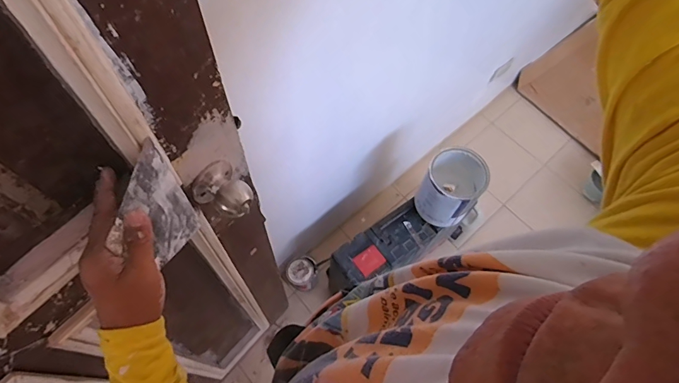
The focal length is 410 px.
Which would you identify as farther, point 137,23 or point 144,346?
point 144,346

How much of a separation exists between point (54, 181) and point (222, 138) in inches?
7.44

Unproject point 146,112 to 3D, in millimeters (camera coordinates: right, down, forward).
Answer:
(-184, -75, 387)

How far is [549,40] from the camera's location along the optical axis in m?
1.663

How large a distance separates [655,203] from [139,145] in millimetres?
401

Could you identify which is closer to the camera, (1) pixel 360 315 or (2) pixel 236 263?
(1) pixel 360 315

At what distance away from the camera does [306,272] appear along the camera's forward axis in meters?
1.506

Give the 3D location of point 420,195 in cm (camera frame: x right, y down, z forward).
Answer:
(26.1, 1.3, 130.6)

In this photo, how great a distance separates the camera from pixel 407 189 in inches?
74.98

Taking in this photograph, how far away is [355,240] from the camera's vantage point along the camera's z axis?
1.287 metres

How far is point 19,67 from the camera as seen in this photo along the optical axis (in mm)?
293

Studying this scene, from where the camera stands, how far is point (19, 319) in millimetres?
399

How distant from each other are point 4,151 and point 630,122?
45.6cm

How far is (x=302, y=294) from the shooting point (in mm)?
1608

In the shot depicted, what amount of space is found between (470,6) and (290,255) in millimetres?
1256

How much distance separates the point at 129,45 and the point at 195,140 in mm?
156

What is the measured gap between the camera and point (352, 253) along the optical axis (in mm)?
1269

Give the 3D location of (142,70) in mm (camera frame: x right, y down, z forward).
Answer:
(-172, -106, 355)

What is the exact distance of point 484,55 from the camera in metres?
1.864

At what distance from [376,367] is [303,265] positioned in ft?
4.183

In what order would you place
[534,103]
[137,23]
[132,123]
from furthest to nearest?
[534,103] > [132,123] > [137,23]

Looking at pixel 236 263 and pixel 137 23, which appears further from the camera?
pixel 236 263

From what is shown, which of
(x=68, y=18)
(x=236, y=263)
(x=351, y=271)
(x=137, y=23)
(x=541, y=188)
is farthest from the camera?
(x=541, y=188)
